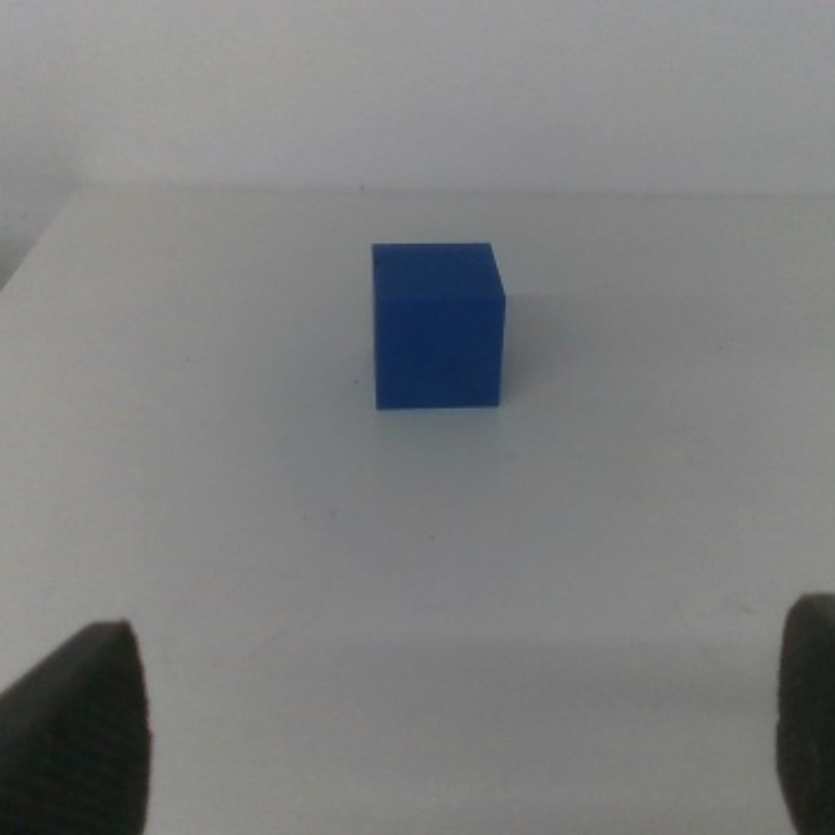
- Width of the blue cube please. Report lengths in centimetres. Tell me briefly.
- Maybe 5.1 centimetres.
